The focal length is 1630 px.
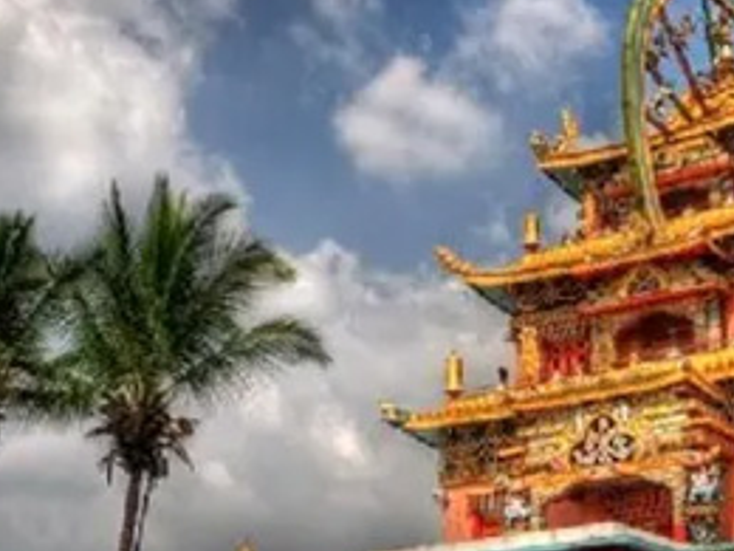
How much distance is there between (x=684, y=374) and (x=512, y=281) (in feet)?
26.1

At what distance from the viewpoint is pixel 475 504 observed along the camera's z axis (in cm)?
4067

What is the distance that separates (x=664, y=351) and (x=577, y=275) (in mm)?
3176

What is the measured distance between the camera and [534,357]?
4252 centimetres

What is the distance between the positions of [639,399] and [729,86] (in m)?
11.4

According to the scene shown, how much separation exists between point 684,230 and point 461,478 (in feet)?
27.8

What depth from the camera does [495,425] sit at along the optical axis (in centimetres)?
4091

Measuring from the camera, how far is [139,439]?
2778 cm

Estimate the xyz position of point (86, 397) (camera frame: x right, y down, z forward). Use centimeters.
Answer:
(-487, 213, 2880)

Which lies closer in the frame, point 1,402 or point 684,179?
point 1,402

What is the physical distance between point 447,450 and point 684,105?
11.7 metres

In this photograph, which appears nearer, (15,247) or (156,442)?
(156,442)

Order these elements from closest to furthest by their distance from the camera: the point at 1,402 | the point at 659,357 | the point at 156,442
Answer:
the point at 156,442 < the point at 1,402 < the point at 659,357

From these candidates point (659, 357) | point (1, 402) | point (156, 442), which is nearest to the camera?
point (156, 442)

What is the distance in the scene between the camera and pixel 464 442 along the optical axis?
41530 mm

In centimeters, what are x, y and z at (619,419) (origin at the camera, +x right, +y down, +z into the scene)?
(588, 334, 3758)

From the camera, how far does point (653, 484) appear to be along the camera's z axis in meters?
36.9

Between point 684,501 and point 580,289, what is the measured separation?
8.34 meters

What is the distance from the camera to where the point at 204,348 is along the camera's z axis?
28.7m

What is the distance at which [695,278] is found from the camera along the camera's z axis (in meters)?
40.1

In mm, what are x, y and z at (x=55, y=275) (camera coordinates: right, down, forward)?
(-6065, 19, 32498)

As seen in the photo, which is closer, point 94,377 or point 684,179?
point 94,377

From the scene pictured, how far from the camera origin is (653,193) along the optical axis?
39432mm
